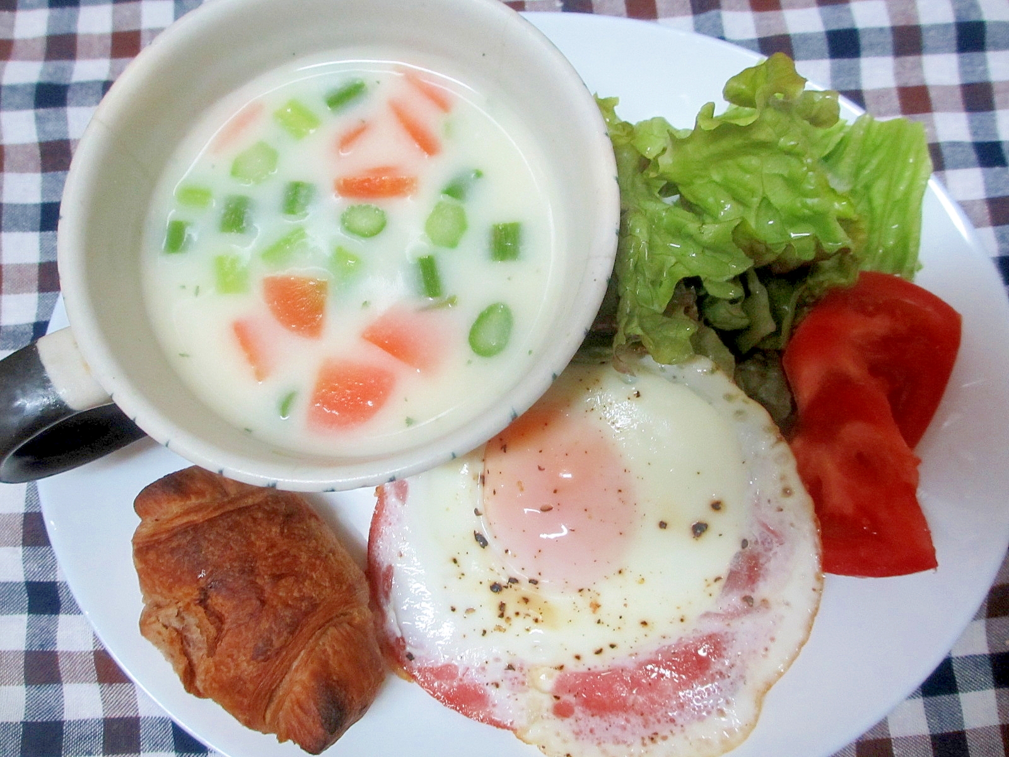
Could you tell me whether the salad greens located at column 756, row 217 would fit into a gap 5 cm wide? no
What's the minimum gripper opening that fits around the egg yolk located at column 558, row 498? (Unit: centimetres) around 4.3 cm
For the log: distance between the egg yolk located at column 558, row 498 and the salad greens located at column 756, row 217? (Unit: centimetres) around 7.8 cm
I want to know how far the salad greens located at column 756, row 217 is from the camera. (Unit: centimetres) around 21.1 cm
